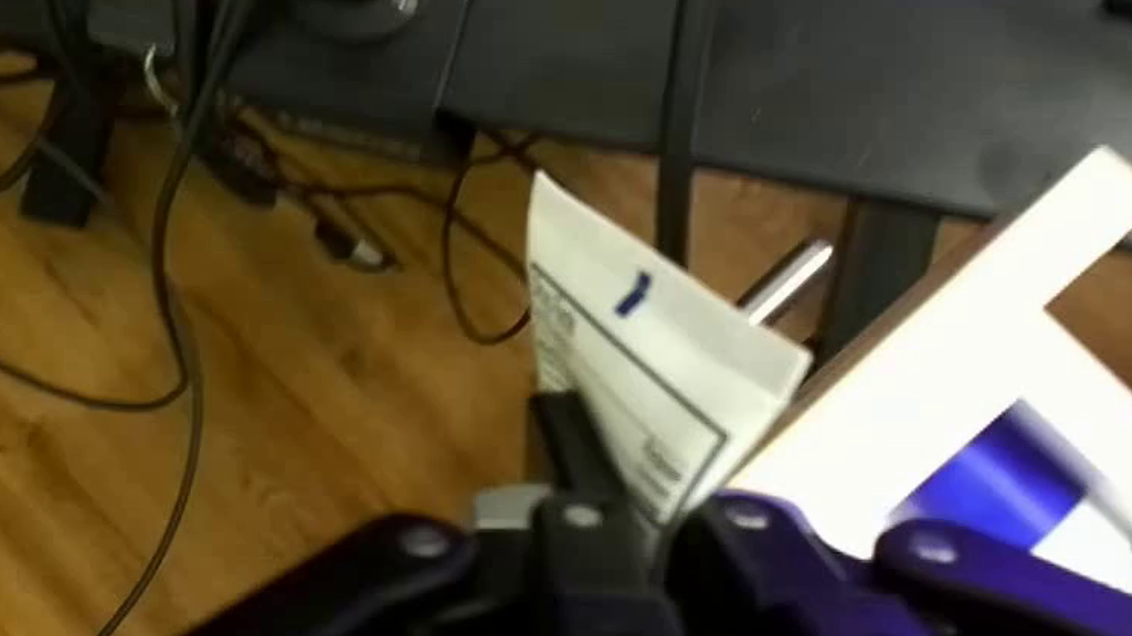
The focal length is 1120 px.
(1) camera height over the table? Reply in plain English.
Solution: The camera is at 0.387 m.
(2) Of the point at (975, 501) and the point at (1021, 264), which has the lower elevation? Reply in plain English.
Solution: The point at (975, 501) is lower.
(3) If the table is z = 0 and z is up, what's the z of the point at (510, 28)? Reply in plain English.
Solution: It's 0.000 m up.
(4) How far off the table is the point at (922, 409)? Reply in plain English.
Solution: Its height is 0.085 m.
